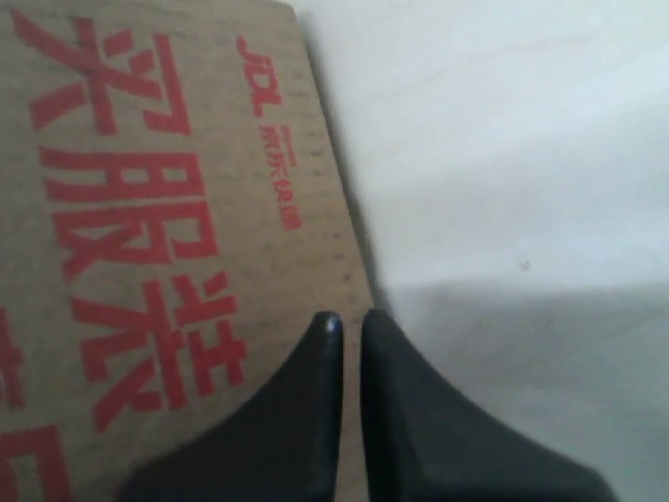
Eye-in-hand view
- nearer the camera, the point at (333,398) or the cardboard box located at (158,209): point at (333,398)
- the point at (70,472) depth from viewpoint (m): 0.085
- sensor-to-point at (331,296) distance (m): 0.139
